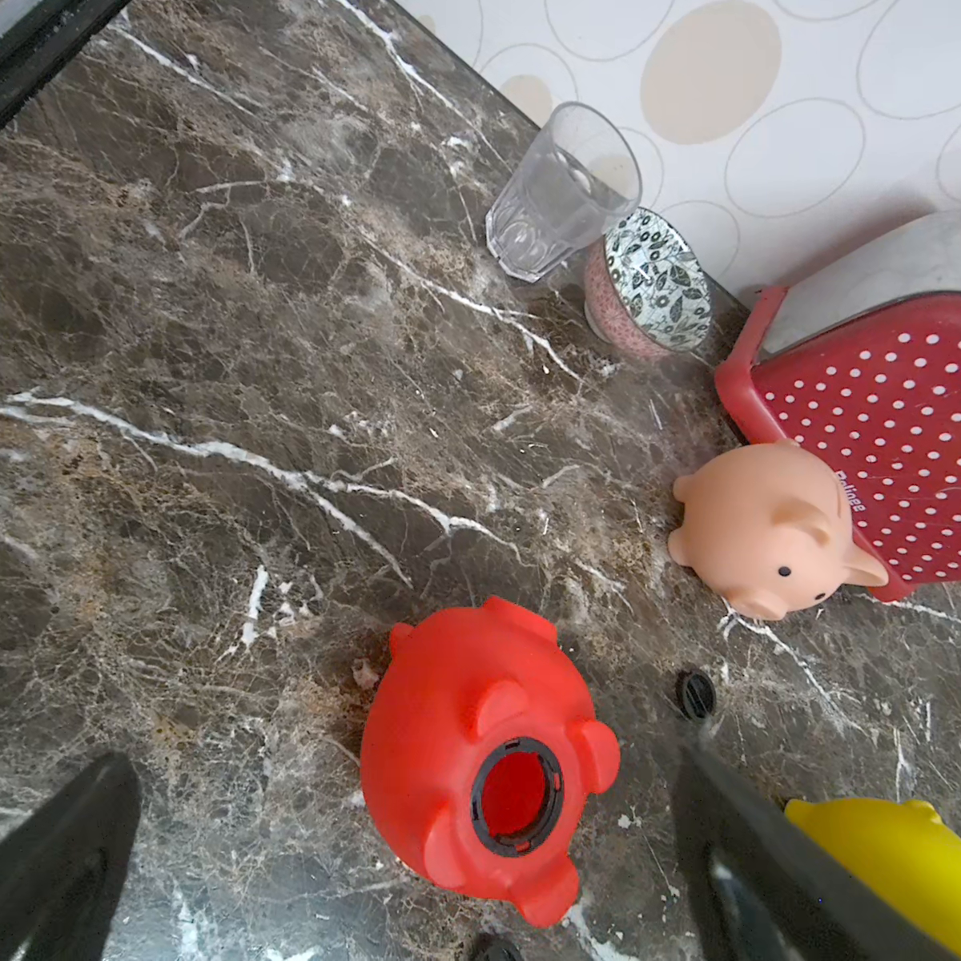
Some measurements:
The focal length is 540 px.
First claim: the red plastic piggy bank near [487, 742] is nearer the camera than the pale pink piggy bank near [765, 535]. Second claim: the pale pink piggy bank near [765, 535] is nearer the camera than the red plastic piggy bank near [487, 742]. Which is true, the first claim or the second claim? the first claim
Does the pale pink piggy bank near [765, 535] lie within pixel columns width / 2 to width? yes
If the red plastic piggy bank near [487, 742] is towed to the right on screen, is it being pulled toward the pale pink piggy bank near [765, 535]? yes
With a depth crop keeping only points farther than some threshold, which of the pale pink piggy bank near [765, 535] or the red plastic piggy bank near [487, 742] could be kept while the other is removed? the pale pink piggy bank
